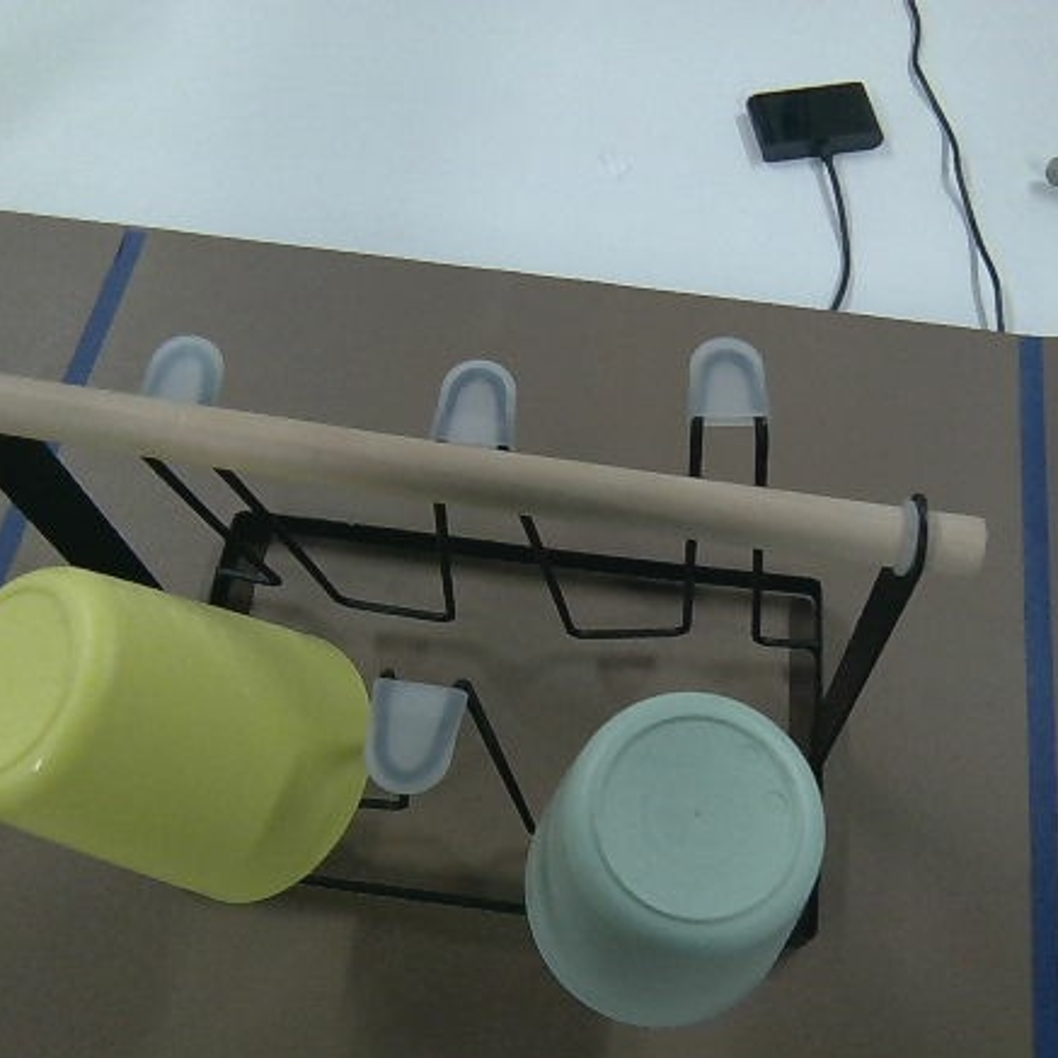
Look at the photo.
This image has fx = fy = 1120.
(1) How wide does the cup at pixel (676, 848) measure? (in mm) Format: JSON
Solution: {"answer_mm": 61}
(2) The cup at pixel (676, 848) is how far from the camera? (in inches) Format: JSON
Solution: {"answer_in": 9.5}
